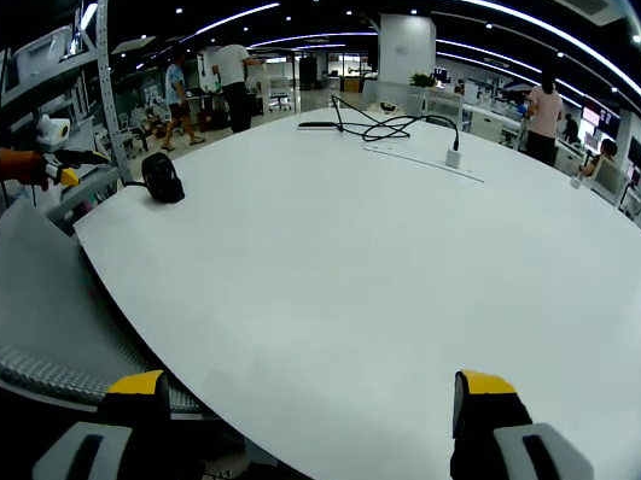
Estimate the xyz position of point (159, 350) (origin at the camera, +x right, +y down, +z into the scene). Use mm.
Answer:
(-146, 98, 183)

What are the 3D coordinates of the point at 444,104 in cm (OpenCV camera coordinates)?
(137.6, -152.4, 230.8)

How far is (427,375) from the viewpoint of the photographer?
17.1cm

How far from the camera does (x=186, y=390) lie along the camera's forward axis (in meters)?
0.157

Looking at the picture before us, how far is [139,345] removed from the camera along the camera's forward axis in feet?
0.631

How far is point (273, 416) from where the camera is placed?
14.8cm

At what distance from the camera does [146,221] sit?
1.178ft

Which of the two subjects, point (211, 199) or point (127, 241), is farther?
point (211, 199)

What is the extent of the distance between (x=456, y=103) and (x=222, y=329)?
3093mm

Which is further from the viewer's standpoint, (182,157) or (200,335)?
(182,157)

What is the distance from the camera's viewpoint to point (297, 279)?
0.259 meters

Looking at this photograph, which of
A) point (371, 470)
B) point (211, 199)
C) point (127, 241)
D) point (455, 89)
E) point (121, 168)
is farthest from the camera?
point (455, 89)

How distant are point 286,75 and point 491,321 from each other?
650.5 cm

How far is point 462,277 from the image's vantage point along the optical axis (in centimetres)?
25.6

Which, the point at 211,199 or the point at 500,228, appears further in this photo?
the point at 211,199

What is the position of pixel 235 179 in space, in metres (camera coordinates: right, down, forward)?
(-0.162, -0.120, 0.467)

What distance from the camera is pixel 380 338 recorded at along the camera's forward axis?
202 millimetres

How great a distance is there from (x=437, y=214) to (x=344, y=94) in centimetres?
587.6

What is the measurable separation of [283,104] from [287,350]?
5.768 meters

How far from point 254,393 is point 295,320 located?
7.6 cm

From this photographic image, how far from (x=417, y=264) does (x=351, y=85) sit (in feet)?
20.616

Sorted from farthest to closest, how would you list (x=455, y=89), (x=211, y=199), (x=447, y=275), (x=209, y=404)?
(x=455, y=89)
(x=211, y=199)
(x=447, y=275)
(x=209, y=404)

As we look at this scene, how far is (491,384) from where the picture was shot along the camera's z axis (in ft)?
0.254
